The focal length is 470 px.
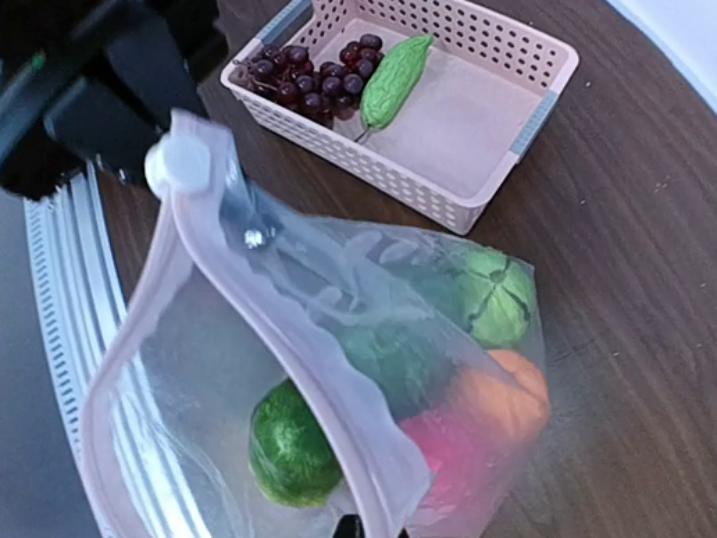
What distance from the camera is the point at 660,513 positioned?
1.053 feet

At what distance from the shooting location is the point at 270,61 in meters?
0.427

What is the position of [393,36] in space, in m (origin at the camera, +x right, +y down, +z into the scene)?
(0.042, -0.277, 0.517)

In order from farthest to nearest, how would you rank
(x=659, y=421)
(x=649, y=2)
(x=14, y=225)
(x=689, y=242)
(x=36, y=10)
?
(x=14, y=225) > (x=649, y=2) > (x=689, y=242) > (x=659, y=421) > (x=36, y=10)

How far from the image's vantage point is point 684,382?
0.353 metres

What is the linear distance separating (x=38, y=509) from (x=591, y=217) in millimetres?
678

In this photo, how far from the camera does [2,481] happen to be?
423 mm

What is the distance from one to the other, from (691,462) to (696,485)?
0.080ft

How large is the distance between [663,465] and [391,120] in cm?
42.8

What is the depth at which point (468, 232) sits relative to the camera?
430 millimetres

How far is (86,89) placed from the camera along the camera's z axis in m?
0.107

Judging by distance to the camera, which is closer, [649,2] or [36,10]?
[36,10]

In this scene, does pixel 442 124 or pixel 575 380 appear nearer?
pixel 575 380

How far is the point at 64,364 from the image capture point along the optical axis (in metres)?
0.457

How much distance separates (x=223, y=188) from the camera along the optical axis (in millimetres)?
120

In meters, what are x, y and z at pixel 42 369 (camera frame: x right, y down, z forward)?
(-0.372, 0.115, 0.460)

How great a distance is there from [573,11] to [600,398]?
46.7 cm

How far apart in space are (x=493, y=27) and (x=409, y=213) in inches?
8.44

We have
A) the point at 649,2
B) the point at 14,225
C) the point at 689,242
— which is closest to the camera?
the point at 689,242

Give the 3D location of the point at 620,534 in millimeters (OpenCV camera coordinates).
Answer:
(230, 231, 323)

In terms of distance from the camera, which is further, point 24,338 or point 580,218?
point 24,338

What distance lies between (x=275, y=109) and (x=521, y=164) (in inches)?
9.61

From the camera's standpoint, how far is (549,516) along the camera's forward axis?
34.1cm
